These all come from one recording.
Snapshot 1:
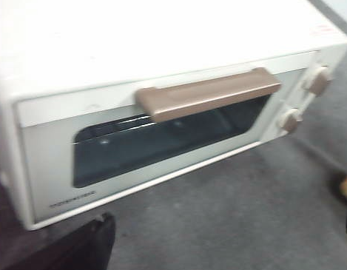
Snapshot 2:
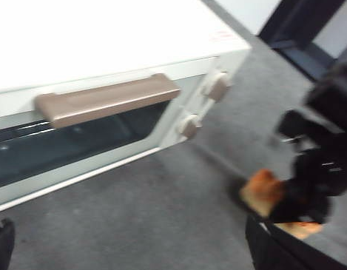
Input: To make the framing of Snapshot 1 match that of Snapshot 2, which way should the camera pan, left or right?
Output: right
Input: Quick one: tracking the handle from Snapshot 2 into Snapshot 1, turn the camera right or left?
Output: right
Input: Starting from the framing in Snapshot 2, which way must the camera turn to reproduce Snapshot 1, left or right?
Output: left
